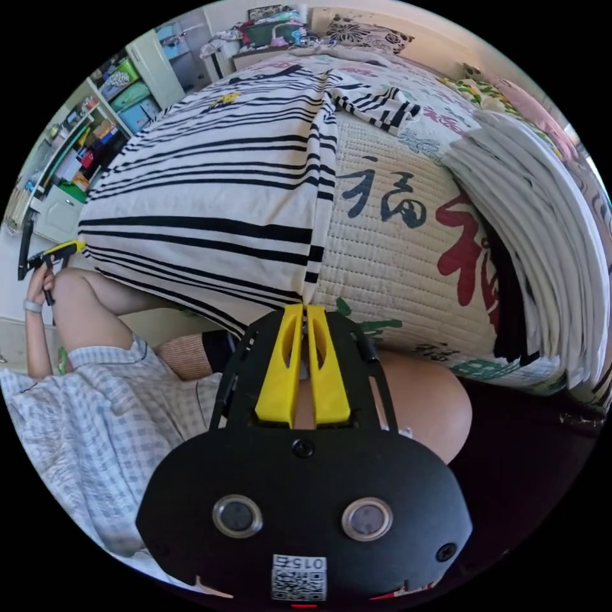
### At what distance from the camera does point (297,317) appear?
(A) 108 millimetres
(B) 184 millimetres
A

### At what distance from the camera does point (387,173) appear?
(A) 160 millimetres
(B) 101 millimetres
A

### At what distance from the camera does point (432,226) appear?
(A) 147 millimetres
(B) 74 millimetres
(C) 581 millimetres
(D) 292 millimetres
A

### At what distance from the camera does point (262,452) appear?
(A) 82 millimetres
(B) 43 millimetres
B

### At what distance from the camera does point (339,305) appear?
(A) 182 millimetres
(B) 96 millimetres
A

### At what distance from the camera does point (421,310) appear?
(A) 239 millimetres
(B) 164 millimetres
B

